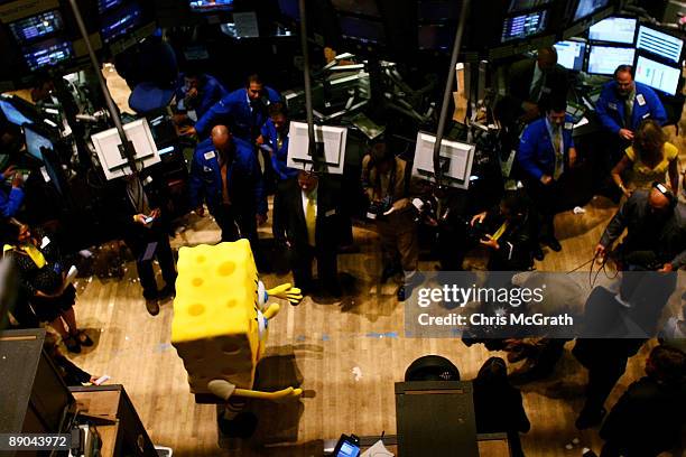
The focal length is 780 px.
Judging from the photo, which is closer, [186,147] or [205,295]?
[205,295]

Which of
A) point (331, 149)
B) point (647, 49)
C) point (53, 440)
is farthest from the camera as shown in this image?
point (647, 49)

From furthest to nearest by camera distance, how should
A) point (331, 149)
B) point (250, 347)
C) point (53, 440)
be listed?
1. point (331, 149)
2. point (250, 347)
3. point (53, 440)

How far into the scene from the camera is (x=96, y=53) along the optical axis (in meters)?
6.16

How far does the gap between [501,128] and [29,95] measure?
5385 millimetres

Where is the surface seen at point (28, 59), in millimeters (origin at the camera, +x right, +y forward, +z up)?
(-2362, 5895, 1267)

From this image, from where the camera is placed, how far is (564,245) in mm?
6770

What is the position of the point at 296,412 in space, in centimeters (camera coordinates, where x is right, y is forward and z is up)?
(-34, 578, -136)

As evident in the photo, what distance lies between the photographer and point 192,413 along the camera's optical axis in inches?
229

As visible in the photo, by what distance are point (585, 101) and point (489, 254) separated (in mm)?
1666

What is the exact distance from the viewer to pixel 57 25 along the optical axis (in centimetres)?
582

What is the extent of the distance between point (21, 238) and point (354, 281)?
8.67ft

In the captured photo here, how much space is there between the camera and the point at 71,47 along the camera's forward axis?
5.99 m

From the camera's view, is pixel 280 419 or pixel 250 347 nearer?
pixel 250 347

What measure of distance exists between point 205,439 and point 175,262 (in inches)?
69.9

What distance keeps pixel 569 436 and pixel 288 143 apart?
115 inches

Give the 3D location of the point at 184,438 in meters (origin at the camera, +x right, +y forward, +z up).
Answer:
(-1.15, 5.67, -1.52)

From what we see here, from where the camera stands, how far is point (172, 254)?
21.5 feet

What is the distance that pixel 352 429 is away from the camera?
567 cm

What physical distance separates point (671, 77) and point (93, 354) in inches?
210

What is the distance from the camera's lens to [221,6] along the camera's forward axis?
688 cm

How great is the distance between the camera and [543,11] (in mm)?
5570

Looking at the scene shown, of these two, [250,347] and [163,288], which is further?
[163,288]
